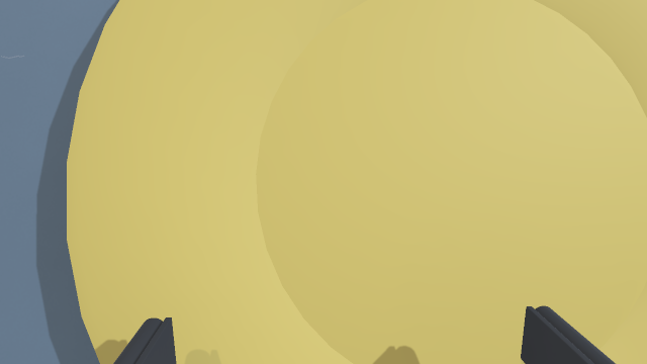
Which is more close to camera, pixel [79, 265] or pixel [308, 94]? Pixel [79, 265]
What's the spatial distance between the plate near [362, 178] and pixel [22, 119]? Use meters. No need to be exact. 0.11 m
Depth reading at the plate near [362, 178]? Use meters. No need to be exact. 0.12 m
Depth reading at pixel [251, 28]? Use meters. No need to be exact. 0.12 m
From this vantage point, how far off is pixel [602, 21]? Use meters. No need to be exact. 0.13 m
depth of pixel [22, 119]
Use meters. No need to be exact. 0.12 m
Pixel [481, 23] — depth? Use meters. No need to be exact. 0.13 m
